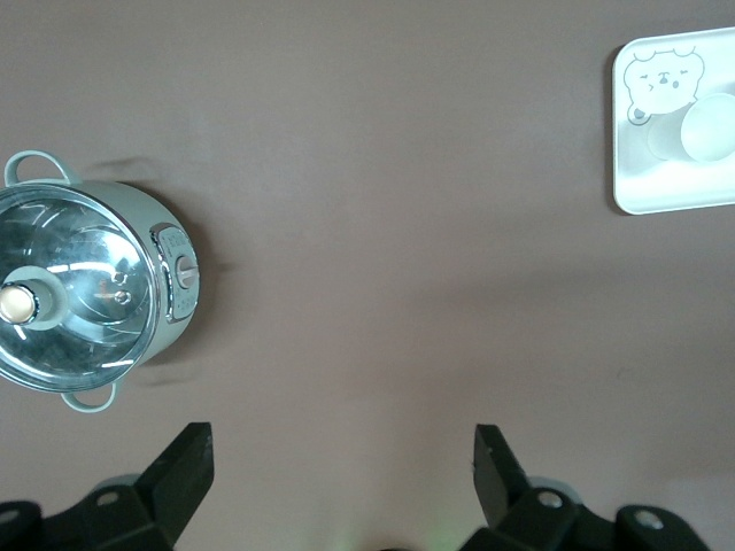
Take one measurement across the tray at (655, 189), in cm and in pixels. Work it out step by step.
Physical size ≈ 22.1 cm
Opposite edges: (673, 35), (673, 209)
Size in the image = 209 − 35 = 174 px
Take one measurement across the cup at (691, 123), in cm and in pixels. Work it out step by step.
Physical size ≈ 6.2 cm
Opposite edges: (691, 103), (691, 160)
Size in the image = 160 − 103 = 57 px
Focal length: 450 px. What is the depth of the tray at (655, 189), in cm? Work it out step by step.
Distance from the camera = focal length × physical size / size in the image = 450 × 22.1 / 174 = 57.2 cm
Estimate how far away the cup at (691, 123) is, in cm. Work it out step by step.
Distance from the camera = focal length × physical size / size in the image = 450 × 6.2 / 57 = 48.9 cm
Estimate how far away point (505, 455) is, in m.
0.13
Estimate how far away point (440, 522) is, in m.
0.70
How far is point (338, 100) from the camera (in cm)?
58.5
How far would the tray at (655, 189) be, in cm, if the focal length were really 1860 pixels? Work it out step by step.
Distance from the camera = focal length × physical size / size in the image = 1860 × 22.1 / 174 = 236.2 cm
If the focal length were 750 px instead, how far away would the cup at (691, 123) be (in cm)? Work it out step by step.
Distance from the camera = focal length × physical size / size in the image = 750 × 6.2 / 57 = 81.6 cm
